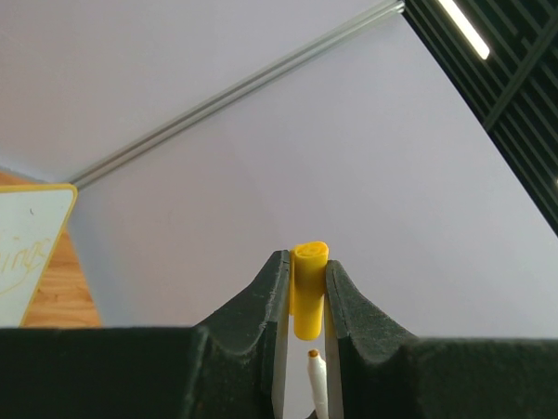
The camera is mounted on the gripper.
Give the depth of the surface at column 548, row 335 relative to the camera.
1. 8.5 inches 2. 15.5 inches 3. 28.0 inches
3
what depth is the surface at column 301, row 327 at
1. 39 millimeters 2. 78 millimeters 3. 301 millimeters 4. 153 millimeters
4
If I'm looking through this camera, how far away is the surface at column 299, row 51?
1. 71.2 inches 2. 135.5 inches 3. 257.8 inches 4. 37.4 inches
4
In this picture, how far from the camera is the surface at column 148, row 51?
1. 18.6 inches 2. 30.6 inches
2
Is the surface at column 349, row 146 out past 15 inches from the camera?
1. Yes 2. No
1
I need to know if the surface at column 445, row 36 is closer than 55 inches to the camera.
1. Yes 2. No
2
